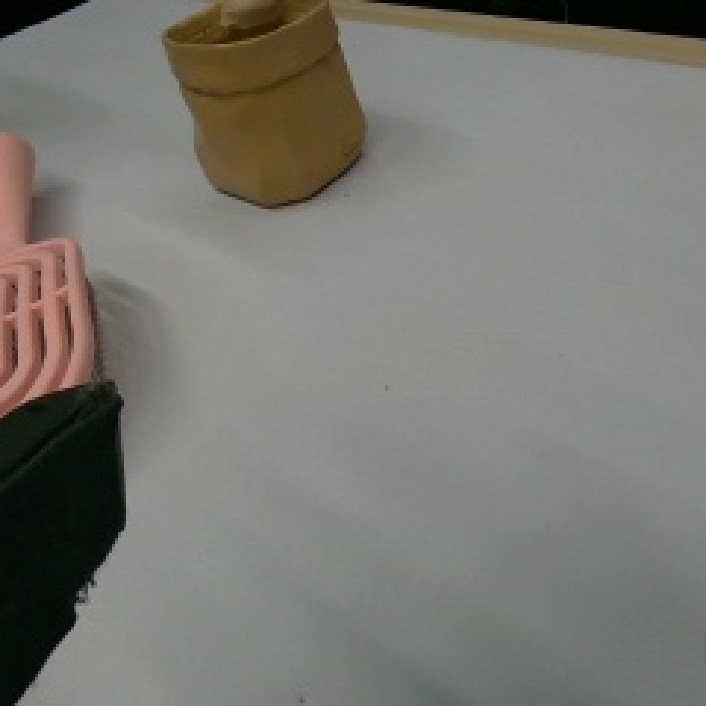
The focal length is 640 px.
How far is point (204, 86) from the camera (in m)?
0.27
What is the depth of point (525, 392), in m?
0.21
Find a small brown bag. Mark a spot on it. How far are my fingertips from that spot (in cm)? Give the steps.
Where the fingertips would meet: pixel (420, 390), depth ~ 11.2 cm
Small brown bag: pixel (263, 80), depth ~ 26.3 cm
Ahead = object depth - fingertip depth = 26.3 - 11.2 = 15.1 cm
Right of the fingertips ~ -5.3 cm
Down from the fingertips ~ -11.9 cm
Distance = sqrt(ahead**2 + right**2 + down**2) = sqrt(15.1**2 + (-5.3)**2 + (-11.9)**2) = 19.9 cm
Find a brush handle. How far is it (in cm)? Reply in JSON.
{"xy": [4, 157], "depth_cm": 31.1}
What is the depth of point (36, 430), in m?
0.07
